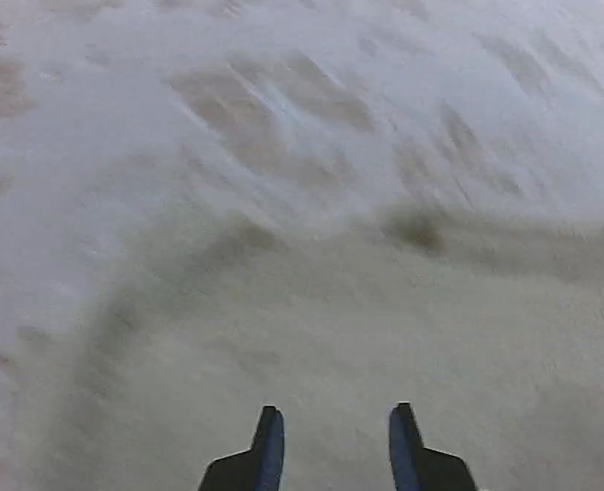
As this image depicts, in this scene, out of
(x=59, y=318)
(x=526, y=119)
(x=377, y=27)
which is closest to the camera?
(x=59, y=318)

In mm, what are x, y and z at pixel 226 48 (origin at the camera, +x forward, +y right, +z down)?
(347, -64, -163)

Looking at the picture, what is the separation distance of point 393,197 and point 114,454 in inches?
7.90

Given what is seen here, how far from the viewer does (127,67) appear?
33.1 cm

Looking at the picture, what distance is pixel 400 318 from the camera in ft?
0.664

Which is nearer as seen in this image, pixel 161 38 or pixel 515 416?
pixel 515 416

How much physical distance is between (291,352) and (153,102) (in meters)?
0.215

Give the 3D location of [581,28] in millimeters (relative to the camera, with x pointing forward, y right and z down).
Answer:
(450, 340, -289)

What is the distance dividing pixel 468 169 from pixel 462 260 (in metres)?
0.085

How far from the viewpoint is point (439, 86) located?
1.088ft

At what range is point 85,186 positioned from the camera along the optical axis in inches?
10.26

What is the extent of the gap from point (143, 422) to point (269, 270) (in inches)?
3.54

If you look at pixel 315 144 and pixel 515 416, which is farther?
pixel 315 144

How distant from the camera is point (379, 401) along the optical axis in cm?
17.9

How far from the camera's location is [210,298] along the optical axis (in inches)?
8.09

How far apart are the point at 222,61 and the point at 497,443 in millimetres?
319

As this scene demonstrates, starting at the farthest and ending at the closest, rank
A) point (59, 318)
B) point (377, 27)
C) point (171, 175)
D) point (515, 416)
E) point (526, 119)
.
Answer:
1. point (377, 27)
2. point (526, 119)
3. point (171, 175)
4. point (59, 318)
5. point (515, 416)

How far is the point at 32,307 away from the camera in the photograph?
0.213m

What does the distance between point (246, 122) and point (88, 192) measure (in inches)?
4.38

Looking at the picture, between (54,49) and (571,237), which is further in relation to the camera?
(54,49)

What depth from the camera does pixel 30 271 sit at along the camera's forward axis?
22.5 cm

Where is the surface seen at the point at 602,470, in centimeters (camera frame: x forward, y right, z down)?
(15.5, 13.6, 9.9)

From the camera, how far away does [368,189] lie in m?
0.266
